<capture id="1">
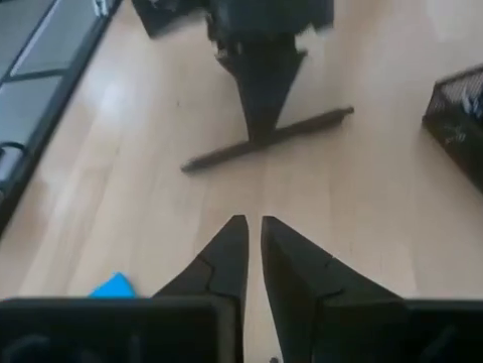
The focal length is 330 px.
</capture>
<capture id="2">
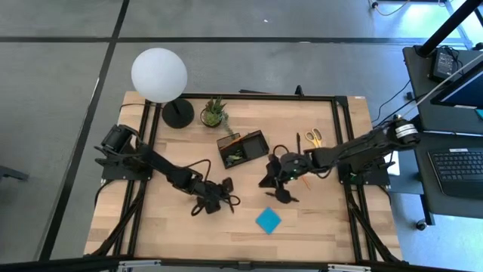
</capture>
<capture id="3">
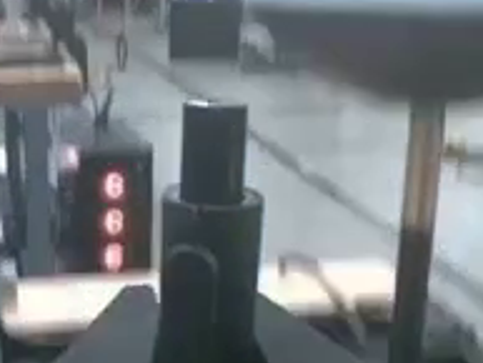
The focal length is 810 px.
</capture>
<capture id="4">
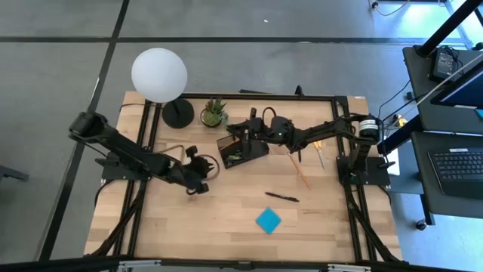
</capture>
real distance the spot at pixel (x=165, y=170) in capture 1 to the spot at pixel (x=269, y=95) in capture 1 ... 0.106 m
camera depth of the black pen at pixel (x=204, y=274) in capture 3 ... 0.086 m
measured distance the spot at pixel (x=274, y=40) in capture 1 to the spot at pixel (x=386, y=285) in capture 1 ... 0.166 m
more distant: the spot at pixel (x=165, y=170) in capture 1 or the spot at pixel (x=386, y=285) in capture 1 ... The spot at pixel (x=165, y=170) in capture 1
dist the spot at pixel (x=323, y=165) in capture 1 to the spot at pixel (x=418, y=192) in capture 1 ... 0.064 m
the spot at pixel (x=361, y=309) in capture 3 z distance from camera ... 0.608 m
